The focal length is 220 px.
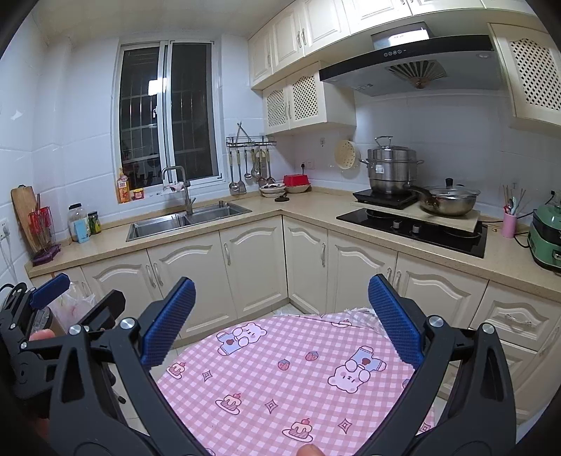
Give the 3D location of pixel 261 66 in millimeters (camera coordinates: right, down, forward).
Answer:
(-176, -1254, 1489)

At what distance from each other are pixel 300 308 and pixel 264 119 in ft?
5.355

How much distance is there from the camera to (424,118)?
98.5 cm

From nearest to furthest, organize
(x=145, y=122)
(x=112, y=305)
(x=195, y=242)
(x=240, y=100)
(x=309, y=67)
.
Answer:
(x=112, y=305) < (x=195, y=242) < (x=309, y=67) < (x=145, y=122) < (x=240, y=100)

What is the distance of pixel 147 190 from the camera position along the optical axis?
58.08 inches

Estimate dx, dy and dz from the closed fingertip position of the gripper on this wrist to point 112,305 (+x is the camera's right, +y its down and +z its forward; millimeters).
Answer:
(-119, 25, -23)

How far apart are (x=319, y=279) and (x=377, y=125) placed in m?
1.076

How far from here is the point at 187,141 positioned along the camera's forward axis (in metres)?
1.606

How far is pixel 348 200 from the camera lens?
1.481 meters

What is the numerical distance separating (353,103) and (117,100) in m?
1.843

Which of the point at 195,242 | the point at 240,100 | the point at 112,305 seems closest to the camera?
the point at 112,305

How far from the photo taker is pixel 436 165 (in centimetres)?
100.4

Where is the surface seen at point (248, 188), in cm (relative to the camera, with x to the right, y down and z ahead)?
(-29.8, -24.7, 189.1)

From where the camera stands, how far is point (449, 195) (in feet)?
2.238

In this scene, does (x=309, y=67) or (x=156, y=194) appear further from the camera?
(x=156, y=194)

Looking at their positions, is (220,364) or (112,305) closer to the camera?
(112,305)

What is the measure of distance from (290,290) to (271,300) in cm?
15.8

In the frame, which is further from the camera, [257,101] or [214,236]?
[257,101]

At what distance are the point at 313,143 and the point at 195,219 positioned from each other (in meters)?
1.184

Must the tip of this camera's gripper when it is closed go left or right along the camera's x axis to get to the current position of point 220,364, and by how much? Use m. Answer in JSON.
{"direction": "left", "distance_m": 0.142}

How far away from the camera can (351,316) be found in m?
0.532

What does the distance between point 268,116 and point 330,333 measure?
5.819 ft

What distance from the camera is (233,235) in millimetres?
1259

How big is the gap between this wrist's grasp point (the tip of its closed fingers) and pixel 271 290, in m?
1.469

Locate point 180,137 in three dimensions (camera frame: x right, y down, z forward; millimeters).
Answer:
(-835, -652, 1563)

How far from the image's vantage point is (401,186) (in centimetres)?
96.2

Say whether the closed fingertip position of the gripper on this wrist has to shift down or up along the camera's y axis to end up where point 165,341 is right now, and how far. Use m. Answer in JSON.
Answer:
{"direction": "down", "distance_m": 0.019}
